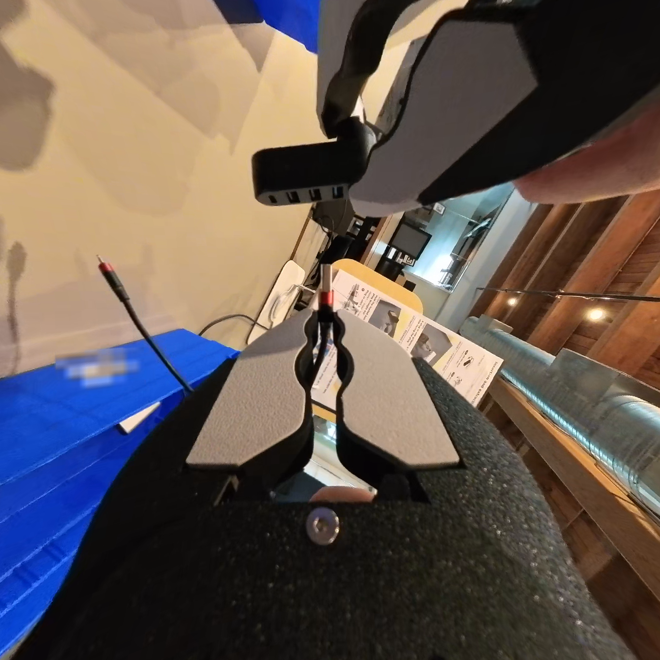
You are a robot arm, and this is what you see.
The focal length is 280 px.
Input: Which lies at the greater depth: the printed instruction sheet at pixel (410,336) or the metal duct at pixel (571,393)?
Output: the metal duct
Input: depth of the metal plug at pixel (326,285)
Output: 5.3 in
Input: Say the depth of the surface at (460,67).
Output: 2.5 in
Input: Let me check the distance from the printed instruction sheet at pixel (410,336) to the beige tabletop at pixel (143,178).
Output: 20.9 in
